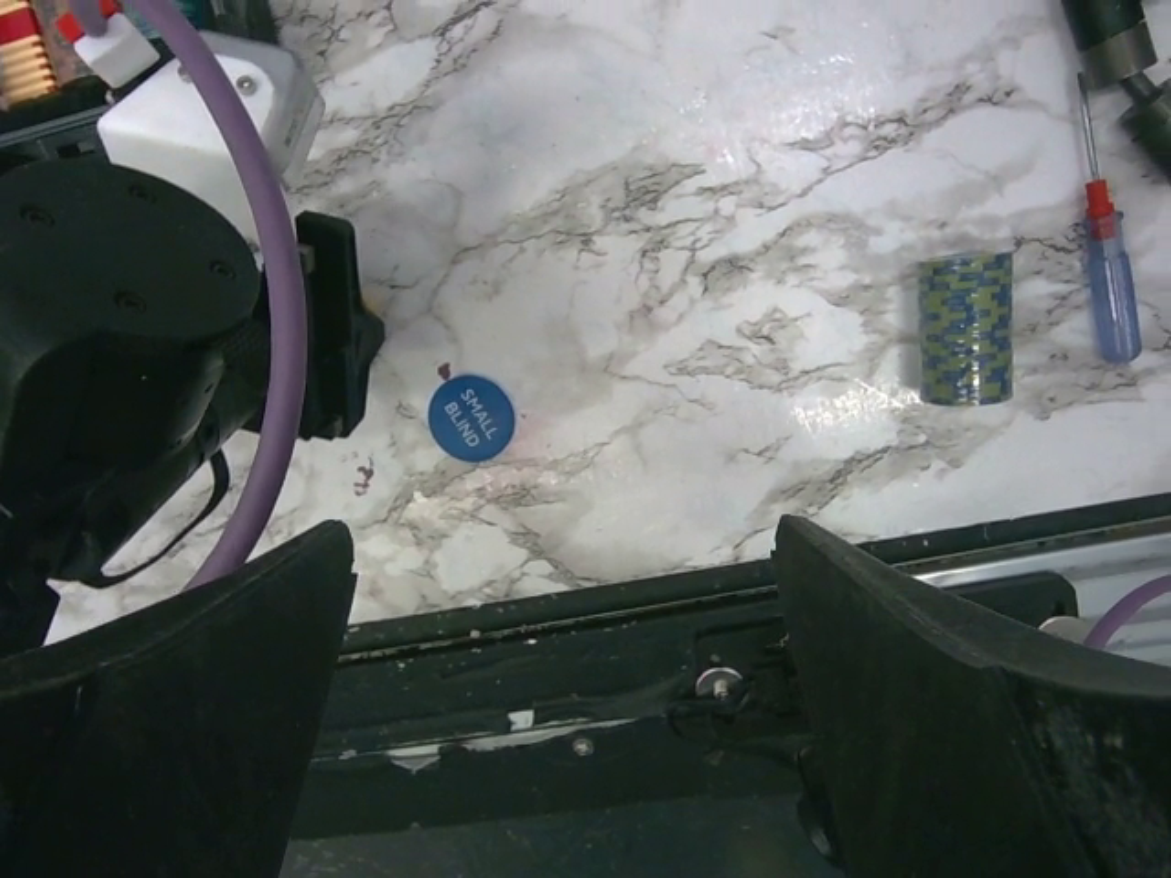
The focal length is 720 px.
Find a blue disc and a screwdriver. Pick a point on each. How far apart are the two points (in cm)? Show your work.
Blue disc: pixel (471, 416), depth ~ 39.7 cm
Screwdriver: pixel (1104, 275), depth ~ 32.6 cm
Offset in the image plane ~ 30.9 cm
Depth offset = 39.7 - 32.6 = 7.1 cm
Distance = sqrt(offset in the image plane**2 + depth offset**2) = sqrt(30.9**2 + 7.1**2) = 31.7 cm
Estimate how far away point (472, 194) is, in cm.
36.9
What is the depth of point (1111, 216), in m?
0.32
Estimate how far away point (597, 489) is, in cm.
40.0
